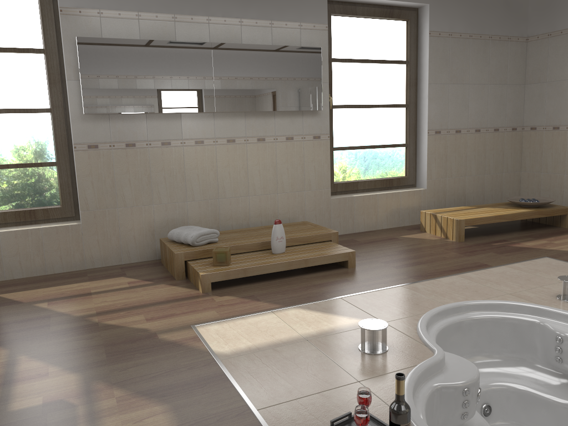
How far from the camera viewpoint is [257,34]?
456cm

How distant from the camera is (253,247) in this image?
403 centimetres

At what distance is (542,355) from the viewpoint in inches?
115

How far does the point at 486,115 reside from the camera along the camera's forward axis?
231 inches

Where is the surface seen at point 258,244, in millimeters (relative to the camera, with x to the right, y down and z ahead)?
(-208, 262, 4048)

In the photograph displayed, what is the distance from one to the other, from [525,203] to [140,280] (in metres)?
3.94

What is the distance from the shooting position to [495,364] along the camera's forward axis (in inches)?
120

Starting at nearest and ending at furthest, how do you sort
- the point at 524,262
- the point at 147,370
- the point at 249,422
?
the point at 249,422
the point at 147,370
the point at 524,262

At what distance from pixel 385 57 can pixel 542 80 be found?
6.60 feet

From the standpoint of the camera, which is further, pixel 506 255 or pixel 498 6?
pixel 498 6

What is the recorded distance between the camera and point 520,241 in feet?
15.4

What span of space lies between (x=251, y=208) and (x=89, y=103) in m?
1.72

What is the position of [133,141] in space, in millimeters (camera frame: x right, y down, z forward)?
(-1293, -614, 4238)

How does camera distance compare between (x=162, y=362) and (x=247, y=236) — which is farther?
(x=247, y=236)

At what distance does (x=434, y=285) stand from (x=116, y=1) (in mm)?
3363

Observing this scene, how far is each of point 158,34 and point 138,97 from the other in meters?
0.58

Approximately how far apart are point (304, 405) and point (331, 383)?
213 mm

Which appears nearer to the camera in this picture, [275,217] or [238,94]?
[238,94]

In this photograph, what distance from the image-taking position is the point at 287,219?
16.3ft

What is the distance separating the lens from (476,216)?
190 inches

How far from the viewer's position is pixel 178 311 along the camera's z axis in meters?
3.14

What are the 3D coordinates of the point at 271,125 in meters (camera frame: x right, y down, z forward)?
(-0.12, -0.84, 4.74)

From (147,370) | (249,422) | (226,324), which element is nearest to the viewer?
(249,422)
